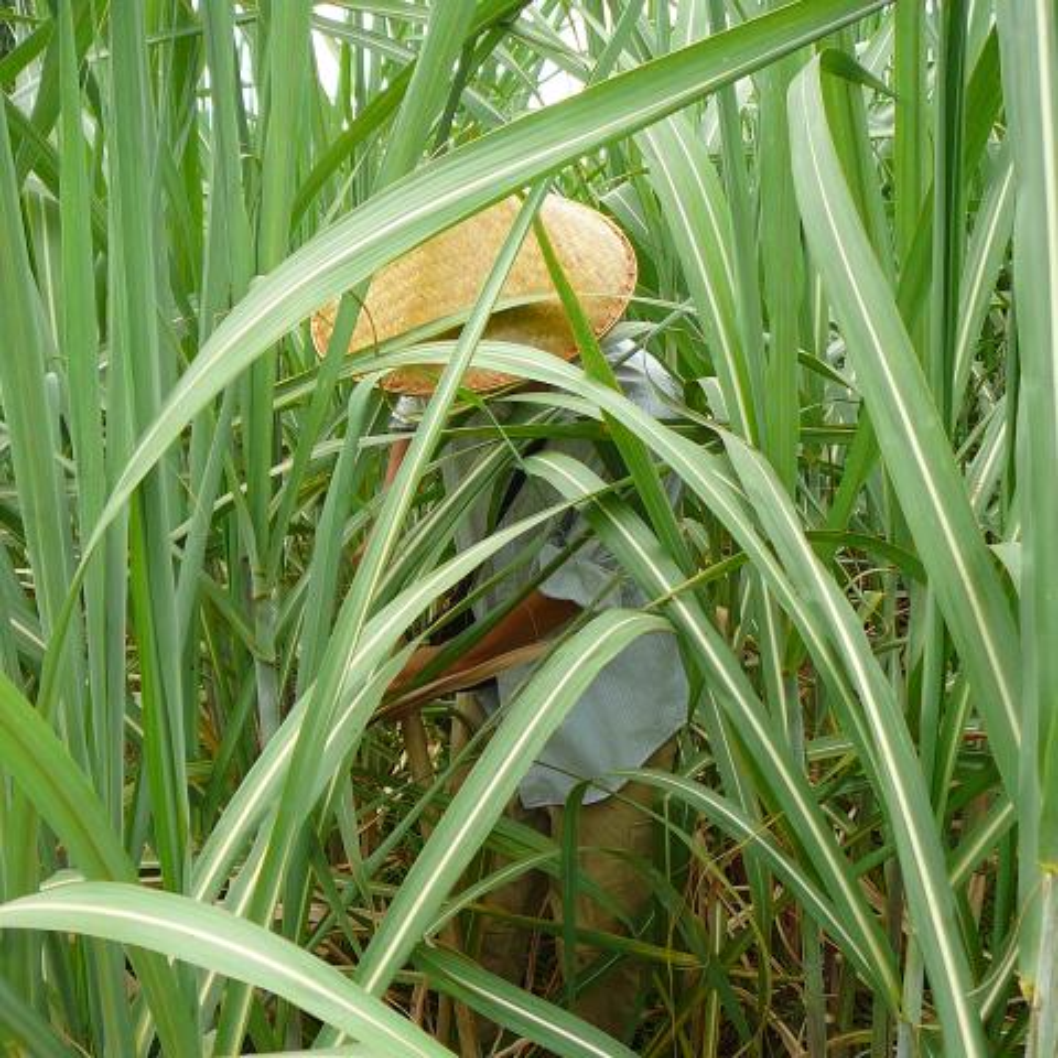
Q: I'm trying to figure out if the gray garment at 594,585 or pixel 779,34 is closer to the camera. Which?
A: pixel 779,34
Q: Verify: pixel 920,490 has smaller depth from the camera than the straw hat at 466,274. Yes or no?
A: yes
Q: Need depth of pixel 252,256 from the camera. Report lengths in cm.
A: 236 centimeters
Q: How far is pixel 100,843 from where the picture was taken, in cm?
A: 198 centimeters
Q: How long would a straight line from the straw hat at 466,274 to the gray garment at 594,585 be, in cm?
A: 58 centimeters
